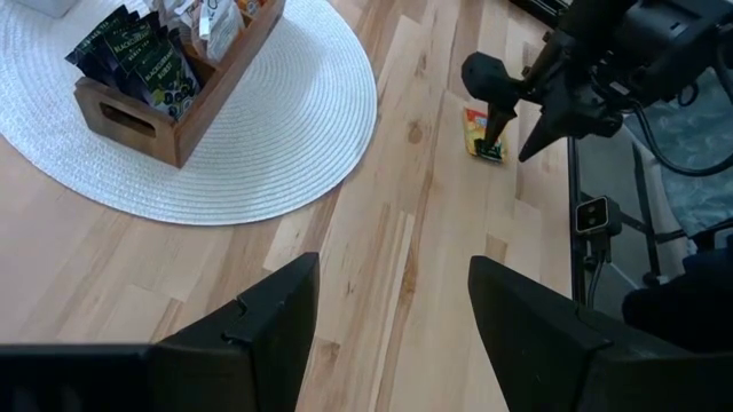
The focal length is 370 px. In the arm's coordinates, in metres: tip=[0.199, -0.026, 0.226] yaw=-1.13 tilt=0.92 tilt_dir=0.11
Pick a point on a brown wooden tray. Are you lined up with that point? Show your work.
Brown wooden tray: pixel (120, 118)
Spot straight below the gripper: (269, 361)
Gap right in the picture ≈ -0.146 m
Gap up in the picture ≈ 0.163 m
Picture right, in the arm's axes = (cos(yaw), sin(yaw)) = (cos(-1.13), sin(-1.13)) = (0.427, -0.904)
Picture up, in the arm's axes = (-sin(yaw), cos(yaw)) = (0.904, 0.427)
Move = gap right * picture right + gap up * picture up = -0.146 * (0.427, -0.904) + 0.163 * (0.904, 0.427) = (0.085, 0.202) m
Target = tip + move = (0.199, -0.026) + (0.085, 0.202) = (0.284, 0.176) m
Distance to move = sqrt(0.085^2 + 0.202^2) = 0.219 m
Lined up (within 0.02 m)? 0.219 >= 0.02, so no
